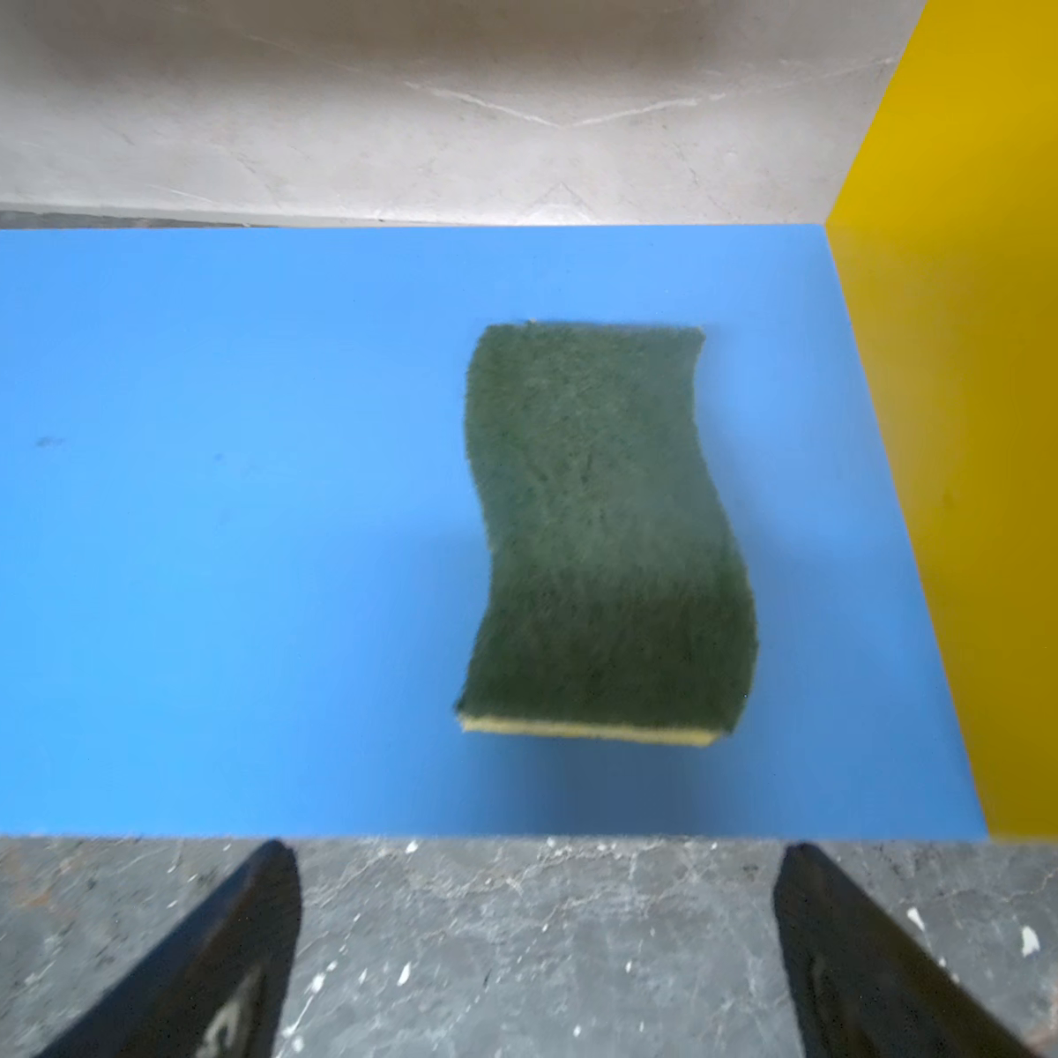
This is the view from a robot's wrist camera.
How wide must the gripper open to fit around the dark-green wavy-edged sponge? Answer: ~6.3 cm
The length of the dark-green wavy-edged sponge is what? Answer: ~11.6 cm
